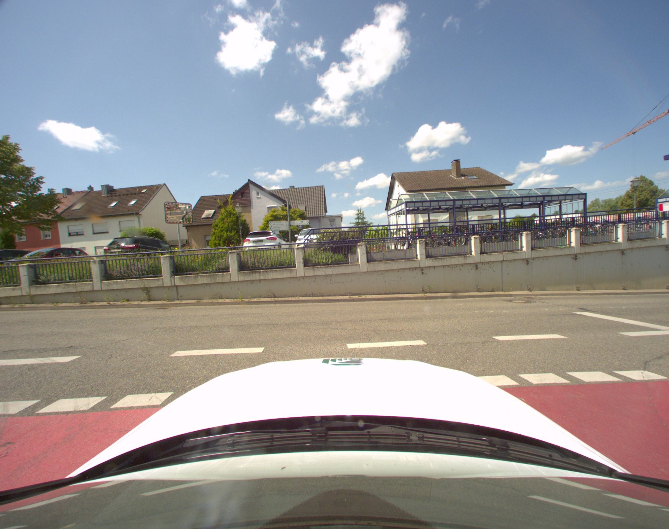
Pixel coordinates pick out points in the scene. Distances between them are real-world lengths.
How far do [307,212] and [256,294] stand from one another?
21.1 m

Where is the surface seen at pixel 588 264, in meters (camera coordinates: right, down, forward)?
(11.82, 0.05, 11.86)

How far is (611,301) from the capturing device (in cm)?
950

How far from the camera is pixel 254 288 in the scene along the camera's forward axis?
32.7 feet

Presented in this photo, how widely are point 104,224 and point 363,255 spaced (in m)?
38.1

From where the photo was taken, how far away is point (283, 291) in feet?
33.2

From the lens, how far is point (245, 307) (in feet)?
29.0

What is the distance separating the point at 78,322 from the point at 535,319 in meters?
12.5

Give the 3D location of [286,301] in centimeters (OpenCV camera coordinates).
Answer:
(-204, 147, 965)

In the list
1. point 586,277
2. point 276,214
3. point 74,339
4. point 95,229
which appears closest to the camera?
point 74,339

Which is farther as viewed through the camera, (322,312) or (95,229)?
(95,229)

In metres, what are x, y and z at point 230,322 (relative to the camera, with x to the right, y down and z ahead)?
(-2.81, 1.52, 6.49)

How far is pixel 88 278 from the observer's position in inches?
384

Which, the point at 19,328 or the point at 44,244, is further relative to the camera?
the point at 44,244

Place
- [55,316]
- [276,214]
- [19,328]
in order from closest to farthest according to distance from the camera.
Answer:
[19,328] → [55,316] → [276,214]

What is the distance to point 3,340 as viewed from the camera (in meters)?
5.22

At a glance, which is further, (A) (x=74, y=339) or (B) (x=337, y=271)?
(B) (x=337, y=271)

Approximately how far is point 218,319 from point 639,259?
1889 cm

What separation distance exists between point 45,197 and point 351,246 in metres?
16.4

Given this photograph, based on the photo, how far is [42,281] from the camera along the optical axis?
31.3ft

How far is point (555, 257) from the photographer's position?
11624 millimetres

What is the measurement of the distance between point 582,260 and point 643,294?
2.82 metres

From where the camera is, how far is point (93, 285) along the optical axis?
9497 mm
